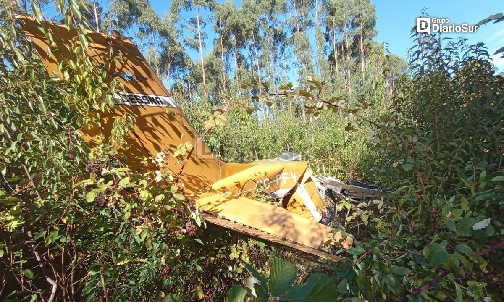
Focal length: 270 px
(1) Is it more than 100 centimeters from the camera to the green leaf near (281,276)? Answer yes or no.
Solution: no
